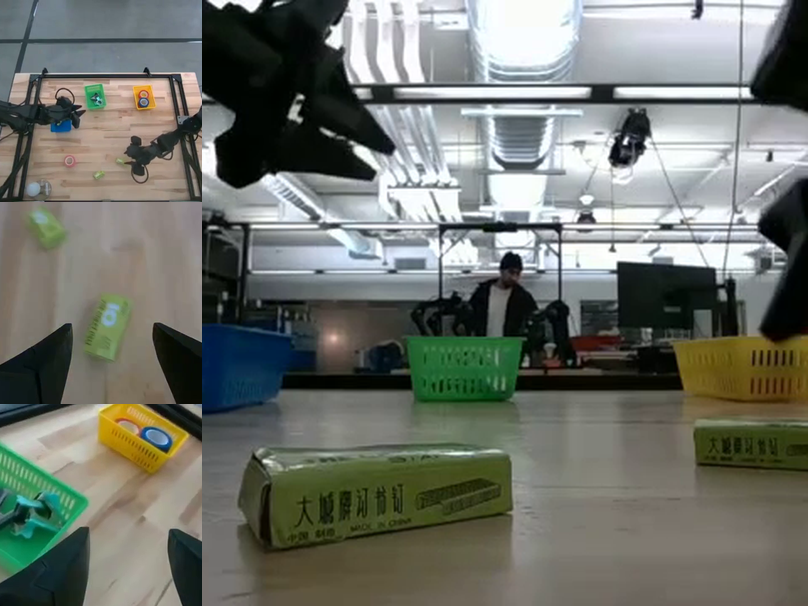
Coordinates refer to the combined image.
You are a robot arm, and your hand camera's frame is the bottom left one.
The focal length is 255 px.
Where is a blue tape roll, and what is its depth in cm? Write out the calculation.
Pixel: (155, 436)
Edges: (143, 428), (171, 445)
Span in pixels = sqrt((171 - 143)^2 + (445 - 428)^2) = 33 px
Actual span: about 7.3 cm
Distance = focal length * actual span / span in pixels = 255 * 7.3 / 33 = 56.4 cm
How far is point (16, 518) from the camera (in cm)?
33.4
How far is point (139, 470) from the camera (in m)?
0.573
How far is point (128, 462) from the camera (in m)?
0.580
